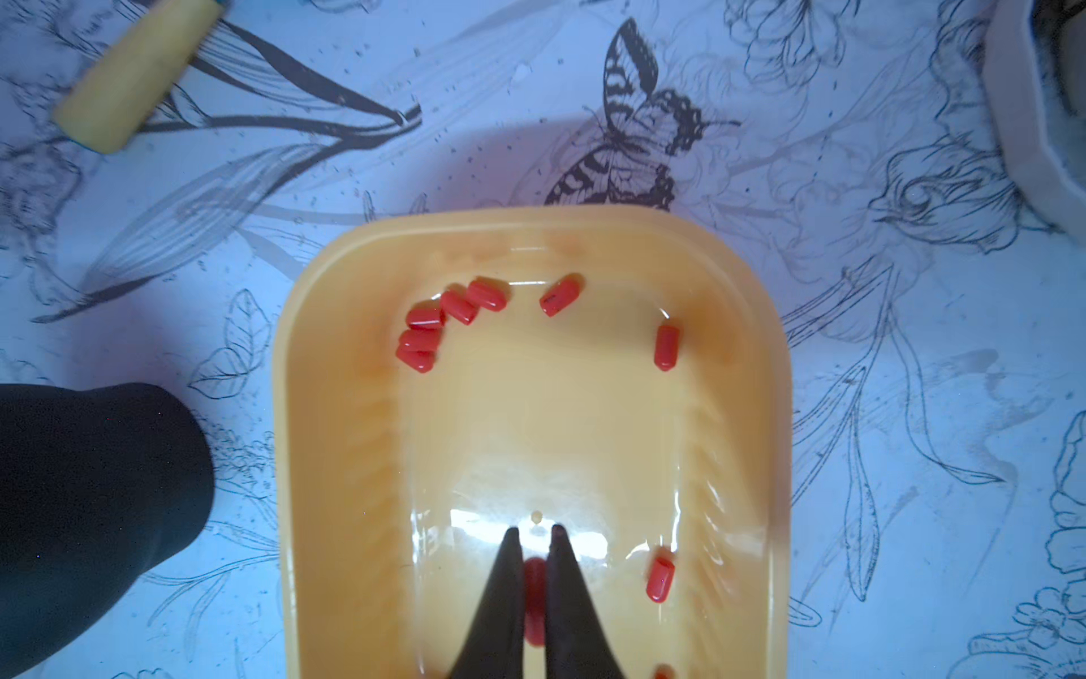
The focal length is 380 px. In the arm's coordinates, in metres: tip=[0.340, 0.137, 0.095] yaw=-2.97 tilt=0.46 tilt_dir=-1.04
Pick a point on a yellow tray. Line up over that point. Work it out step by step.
Yellow tray: at (529, 422)
Spot straight below the gripper: (567, 440)
Gap right in the picture ≈ -0.018 m
Gap up in the picture ≈ 0.007 m
Picture right, in the arm's axes = (cos(yaw), sin(yaw)) = (cos(-2.97), sin(-2.97)) = (-0.985, -0.171)
Picture up, in the arm's axes = (-sin(yaw), cos(yaw)) = (0.171, -0.985)
Move = gap right × picture right + gap up × picture up = -0.018 × (-0.985, -0.171) + 0.007 × (0.171, -0.985) = (0.019, -0.004) m
Target = tip + move = (0.340, 0.137) + (0.019, -0.004) = (0.359, 0.133) m
Distance to move = √(0.019² + (-0.004)²) = 0.019 m
Already lined up (within 0.02 m)? 0.019 < 0.02, so yes
